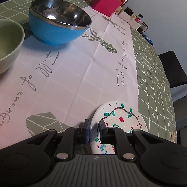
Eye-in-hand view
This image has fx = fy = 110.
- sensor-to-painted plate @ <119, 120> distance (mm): 194
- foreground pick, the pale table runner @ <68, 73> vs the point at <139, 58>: pale table runner @ <68, 73>
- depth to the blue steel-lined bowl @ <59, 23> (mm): 138
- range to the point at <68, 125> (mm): 148
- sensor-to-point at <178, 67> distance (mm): 565
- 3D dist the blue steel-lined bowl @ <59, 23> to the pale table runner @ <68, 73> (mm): 87
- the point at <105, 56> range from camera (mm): 283
